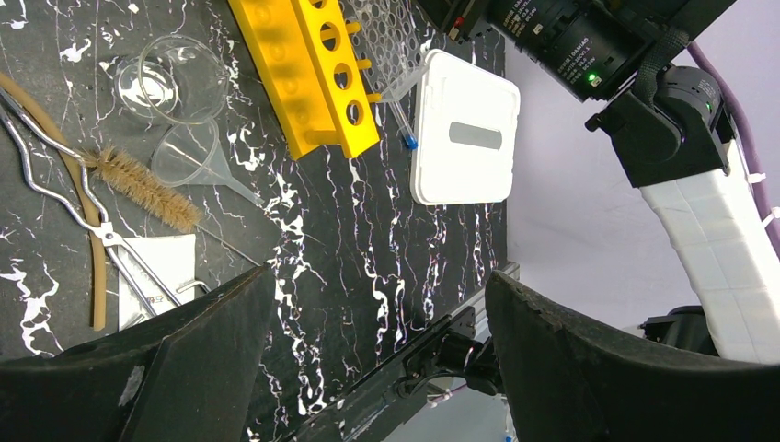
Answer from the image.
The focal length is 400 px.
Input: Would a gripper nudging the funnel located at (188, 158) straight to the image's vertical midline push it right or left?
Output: right
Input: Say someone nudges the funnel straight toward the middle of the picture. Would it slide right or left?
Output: right
